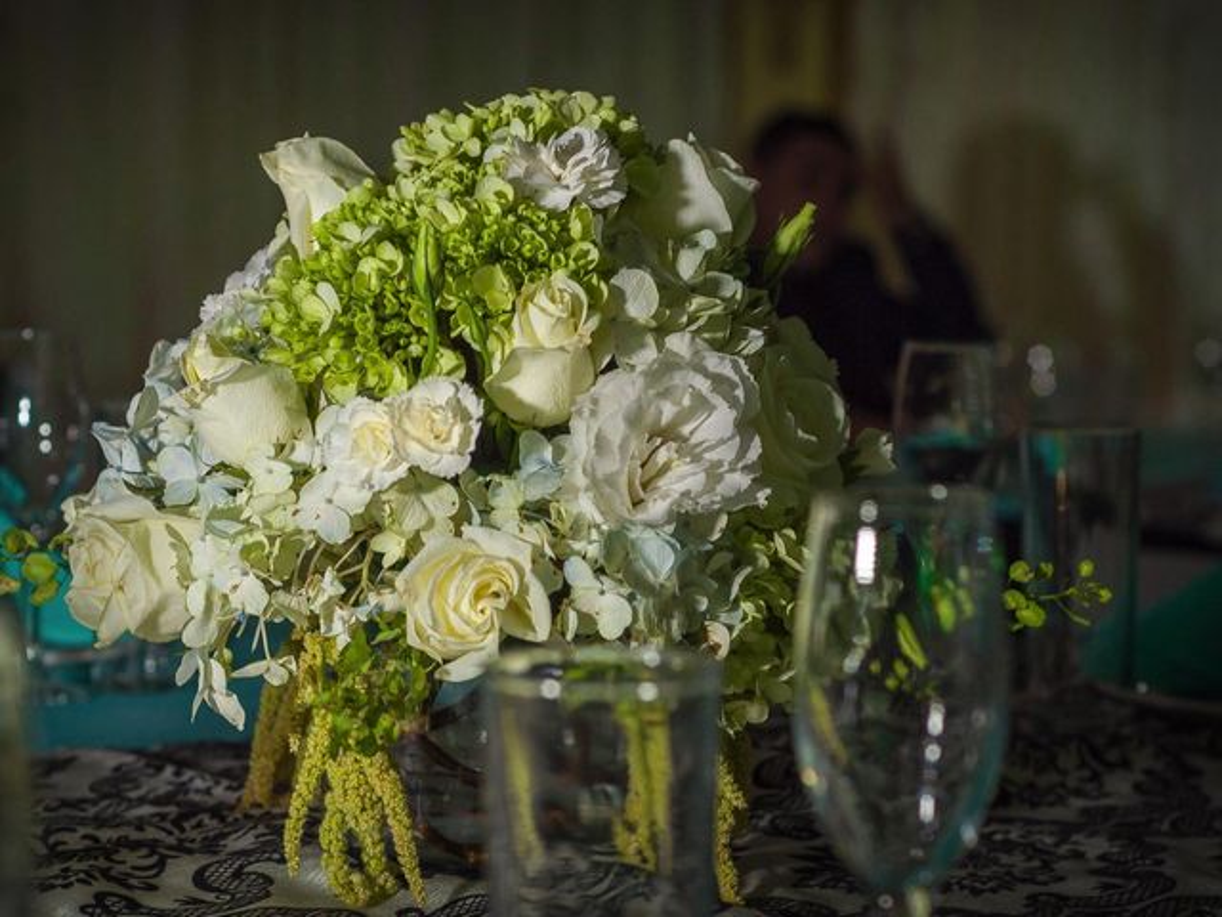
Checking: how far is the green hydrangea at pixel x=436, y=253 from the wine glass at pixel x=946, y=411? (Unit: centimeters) approx 69.0 centimeters
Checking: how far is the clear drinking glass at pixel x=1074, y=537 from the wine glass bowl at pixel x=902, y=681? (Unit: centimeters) approx 49.1 centimeters
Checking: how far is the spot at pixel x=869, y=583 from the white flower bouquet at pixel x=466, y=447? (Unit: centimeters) approx 20.1 centimeters
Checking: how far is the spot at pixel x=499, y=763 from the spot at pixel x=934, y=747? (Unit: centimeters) approx 15.7 centimeters
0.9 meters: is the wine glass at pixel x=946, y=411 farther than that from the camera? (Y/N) Y.
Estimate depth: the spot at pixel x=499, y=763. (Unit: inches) The depth is 38.4 inches.
